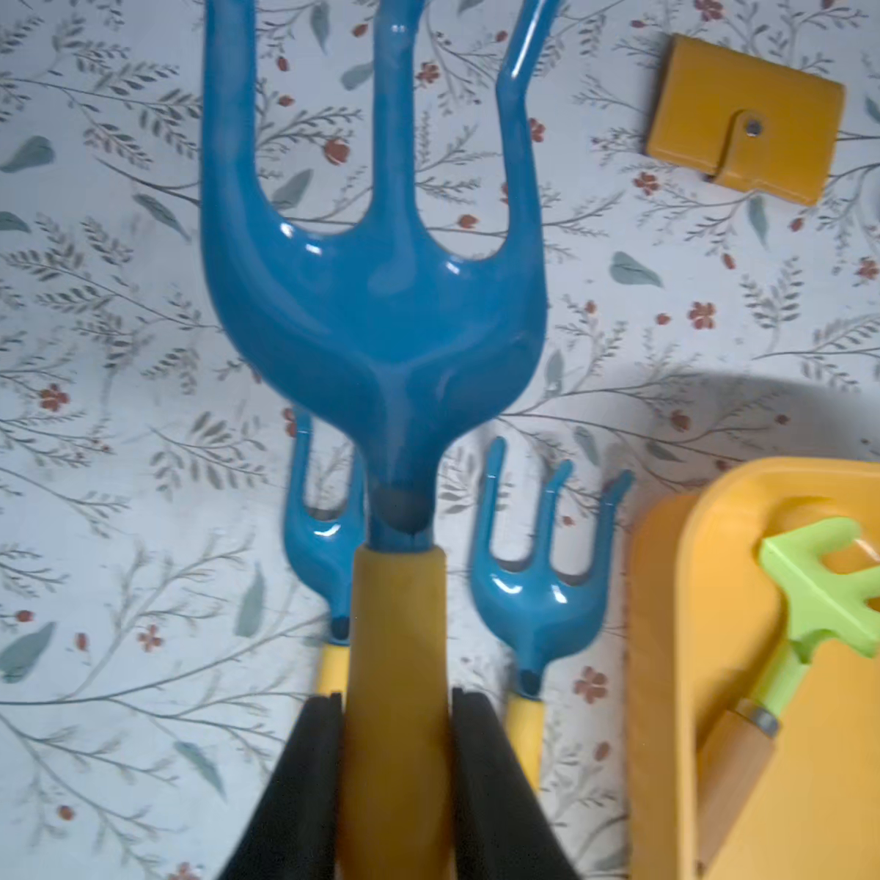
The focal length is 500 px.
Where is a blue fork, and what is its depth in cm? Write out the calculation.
Position in the image: (545, 615)
Edge pixels: (476, 605), (598, 630)
Size in pixels = sqrt((598 - 476)**2 + (630 - 605)**2) = 125 px
Physical size ~ 6.2 cm
Depth = focal length * physical size / size in pixels = 500 * 6.2 / 125 = 24.8 cm
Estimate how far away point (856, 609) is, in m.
0.250
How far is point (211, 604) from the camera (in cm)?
24.8
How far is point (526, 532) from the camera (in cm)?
26.1
